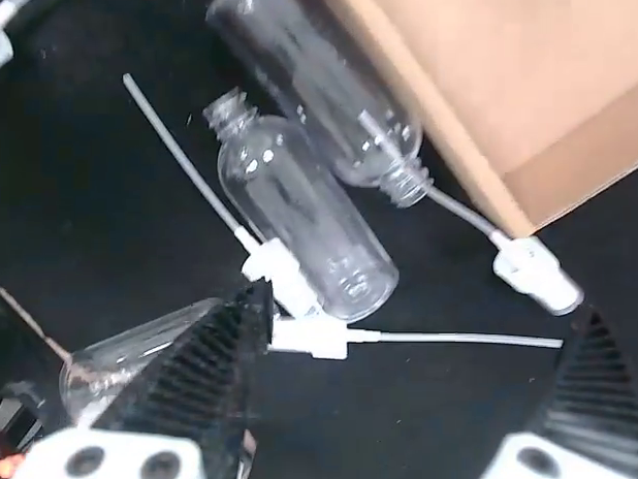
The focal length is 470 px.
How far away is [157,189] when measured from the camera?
228mm

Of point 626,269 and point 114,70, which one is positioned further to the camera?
point 626,269

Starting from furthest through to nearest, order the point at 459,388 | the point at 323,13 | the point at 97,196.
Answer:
the point at 459,388, the point at 97,196, the point at 323,13

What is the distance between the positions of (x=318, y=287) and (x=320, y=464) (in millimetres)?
129

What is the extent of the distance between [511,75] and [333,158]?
3.48 inches

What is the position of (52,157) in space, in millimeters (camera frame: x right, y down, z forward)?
(-126, -39, 222)

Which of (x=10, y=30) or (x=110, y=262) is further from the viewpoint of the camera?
(x=110, y=262)

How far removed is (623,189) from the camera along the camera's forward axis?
23.0cm

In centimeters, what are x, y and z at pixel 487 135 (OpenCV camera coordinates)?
(7.9, -4.9, 21.9)

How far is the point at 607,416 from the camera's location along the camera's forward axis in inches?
3.23

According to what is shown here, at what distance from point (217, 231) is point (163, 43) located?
0.089m

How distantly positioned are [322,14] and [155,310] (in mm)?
169

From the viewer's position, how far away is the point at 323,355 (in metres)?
0.253

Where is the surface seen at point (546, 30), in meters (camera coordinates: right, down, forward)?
(0.100, -0.092, 0.206)

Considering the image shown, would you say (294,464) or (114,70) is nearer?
(114,70)

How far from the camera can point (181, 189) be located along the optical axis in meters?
0.228

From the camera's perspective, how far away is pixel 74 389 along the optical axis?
0.819 feet

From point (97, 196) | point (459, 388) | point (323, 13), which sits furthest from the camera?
point (459, 388)

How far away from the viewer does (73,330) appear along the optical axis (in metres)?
0.257

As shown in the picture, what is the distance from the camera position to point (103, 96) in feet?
0.697

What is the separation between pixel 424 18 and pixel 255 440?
0.814ft

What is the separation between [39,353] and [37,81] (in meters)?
0.146

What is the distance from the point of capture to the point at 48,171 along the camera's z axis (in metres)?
0.224
